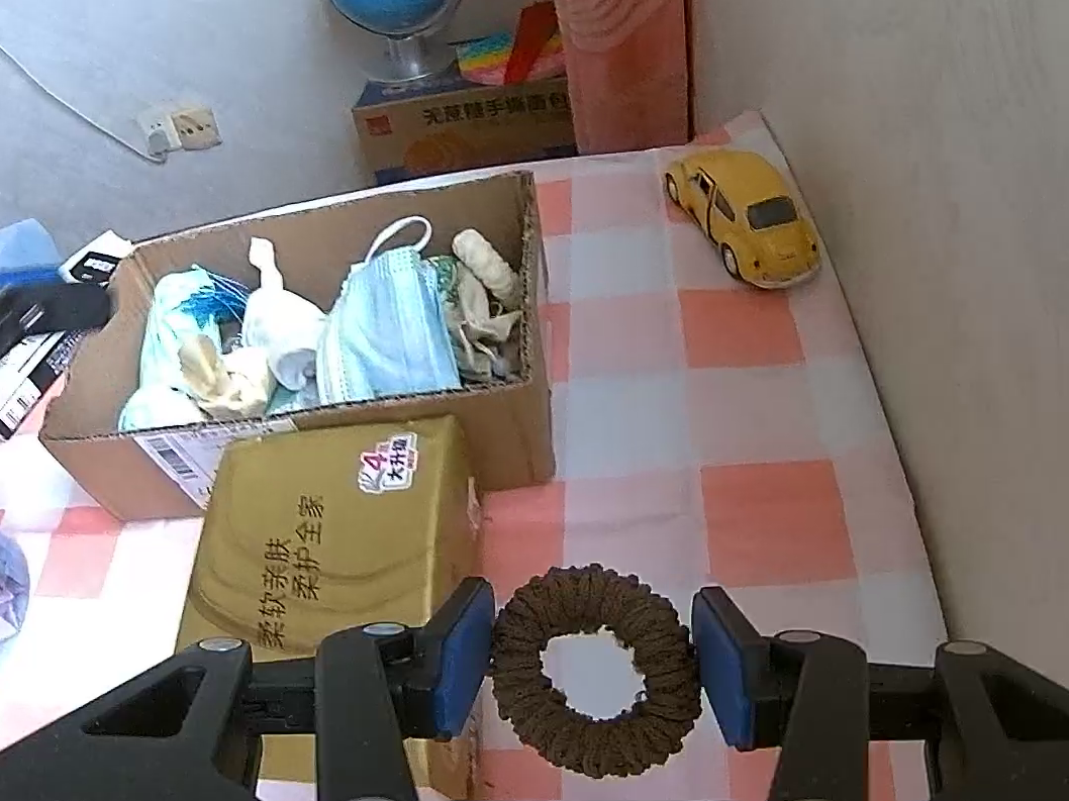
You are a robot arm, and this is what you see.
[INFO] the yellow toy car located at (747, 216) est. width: 5.1 centimetres
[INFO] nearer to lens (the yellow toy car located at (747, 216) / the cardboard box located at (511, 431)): The cardboard box
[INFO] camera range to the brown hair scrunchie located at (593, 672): 25.6 centimetres
